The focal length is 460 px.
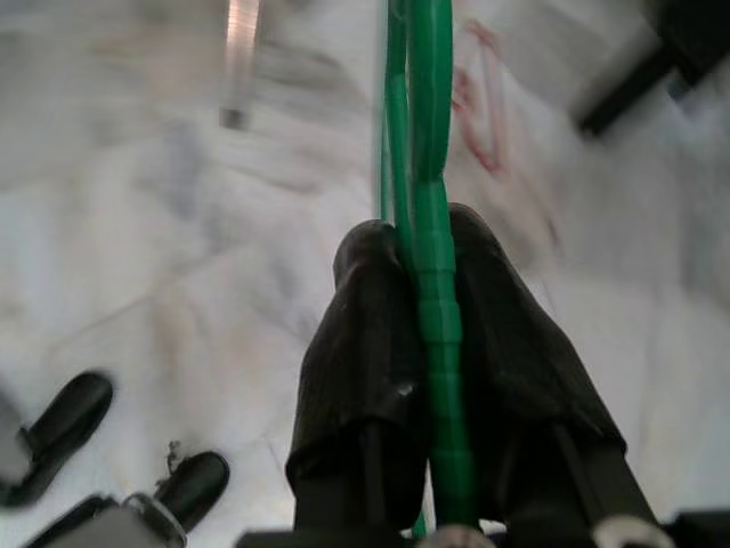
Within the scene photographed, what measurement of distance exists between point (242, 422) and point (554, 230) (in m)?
0.641

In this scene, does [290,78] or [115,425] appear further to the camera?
[290,78]

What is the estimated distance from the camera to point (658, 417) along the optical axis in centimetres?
79.7

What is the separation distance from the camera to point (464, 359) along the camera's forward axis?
60 mm

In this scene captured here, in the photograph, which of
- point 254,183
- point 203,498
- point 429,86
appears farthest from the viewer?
point 254,183

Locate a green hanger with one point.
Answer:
(431, 137)

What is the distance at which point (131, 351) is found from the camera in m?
0.677

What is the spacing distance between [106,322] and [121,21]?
0.595 metres

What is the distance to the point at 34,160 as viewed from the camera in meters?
0.800

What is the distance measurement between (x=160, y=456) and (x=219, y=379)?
126 mm

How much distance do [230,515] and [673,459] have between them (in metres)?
0.723

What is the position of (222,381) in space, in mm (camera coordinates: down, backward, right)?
(163, -680, -209)

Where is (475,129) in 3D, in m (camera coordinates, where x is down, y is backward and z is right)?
(-0.279, -0.915, 0.218)

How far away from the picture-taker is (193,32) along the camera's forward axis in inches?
35.18

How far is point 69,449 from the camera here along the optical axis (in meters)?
0.610

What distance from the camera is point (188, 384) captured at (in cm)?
67.2

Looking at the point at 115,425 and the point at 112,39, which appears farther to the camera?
the point at 112,39

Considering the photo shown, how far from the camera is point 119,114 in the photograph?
2.720 feet
